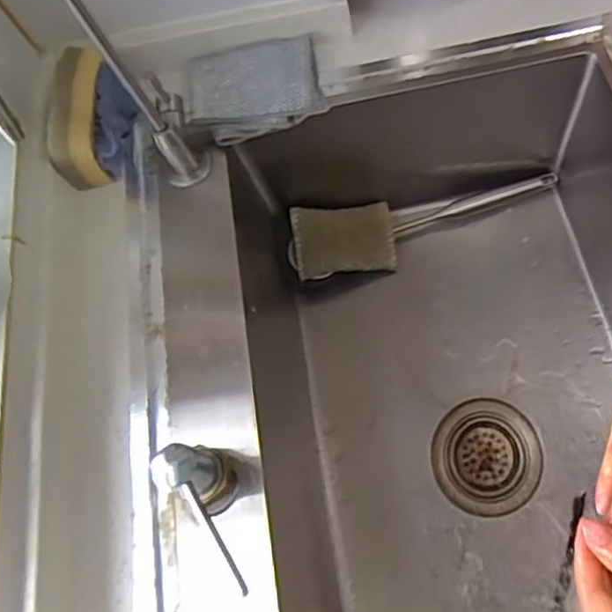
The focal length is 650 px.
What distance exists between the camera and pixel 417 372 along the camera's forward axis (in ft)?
2.274

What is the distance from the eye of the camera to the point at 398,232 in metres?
0.747

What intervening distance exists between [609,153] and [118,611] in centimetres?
66.6

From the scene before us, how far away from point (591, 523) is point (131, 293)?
0.383 m

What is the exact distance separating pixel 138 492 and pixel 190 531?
0.146ft

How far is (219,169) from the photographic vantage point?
596mm

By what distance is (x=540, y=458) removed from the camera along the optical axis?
2.119ft

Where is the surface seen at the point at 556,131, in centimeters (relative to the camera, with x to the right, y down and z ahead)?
(28.0, -19.5, 67.2)

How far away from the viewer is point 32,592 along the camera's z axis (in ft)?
1.450

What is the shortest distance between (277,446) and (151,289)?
0.229 meters

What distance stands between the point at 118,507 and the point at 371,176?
43.8cm

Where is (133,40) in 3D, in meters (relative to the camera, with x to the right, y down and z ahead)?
(-0.151, -0.238, 0.580)

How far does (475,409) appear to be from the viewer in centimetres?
67.3

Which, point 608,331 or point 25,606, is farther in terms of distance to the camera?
point 608,331

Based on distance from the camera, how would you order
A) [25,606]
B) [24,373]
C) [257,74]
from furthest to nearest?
[257,74], [24,373], [25,606]

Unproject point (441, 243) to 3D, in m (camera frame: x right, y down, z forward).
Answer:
(0.162, -0.075, 0.745)

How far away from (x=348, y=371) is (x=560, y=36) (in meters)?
0.401

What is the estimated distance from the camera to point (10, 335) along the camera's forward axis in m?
0.492

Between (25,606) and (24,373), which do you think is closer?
(25,606)

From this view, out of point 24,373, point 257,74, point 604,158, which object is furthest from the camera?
point 604,158

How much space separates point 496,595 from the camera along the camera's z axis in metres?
0.617

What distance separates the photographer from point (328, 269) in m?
0.711
